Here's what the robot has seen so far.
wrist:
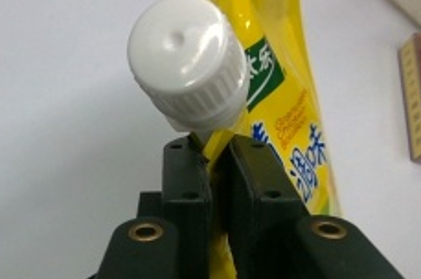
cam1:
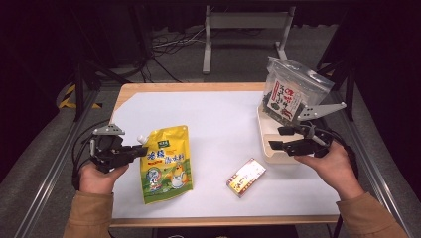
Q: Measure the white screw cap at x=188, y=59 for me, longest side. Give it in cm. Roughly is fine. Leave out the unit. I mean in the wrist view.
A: 4
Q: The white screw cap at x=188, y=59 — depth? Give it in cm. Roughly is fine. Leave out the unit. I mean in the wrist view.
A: 9
